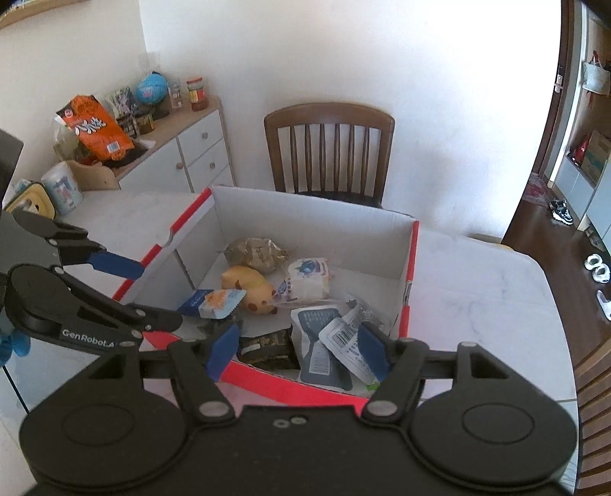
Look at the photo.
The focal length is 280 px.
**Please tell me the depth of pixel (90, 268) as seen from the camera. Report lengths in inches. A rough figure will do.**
I'd say 17 in.

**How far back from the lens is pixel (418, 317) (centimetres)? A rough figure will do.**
33 cm from the camera.

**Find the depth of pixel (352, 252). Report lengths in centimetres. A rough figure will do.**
Roughly 36 cm.

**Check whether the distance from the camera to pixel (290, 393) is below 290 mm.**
yes

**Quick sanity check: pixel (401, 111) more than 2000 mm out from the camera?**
no

